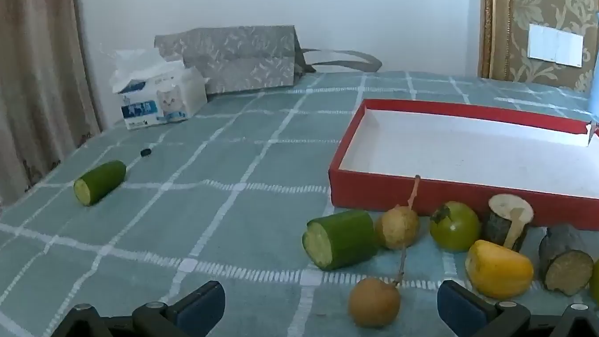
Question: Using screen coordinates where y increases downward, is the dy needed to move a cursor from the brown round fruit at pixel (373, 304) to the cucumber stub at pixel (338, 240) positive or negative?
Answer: Negative.

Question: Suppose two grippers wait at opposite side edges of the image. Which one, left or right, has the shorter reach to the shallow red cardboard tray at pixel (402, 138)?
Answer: Right.

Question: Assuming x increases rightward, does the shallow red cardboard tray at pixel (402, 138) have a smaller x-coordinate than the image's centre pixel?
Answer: No.

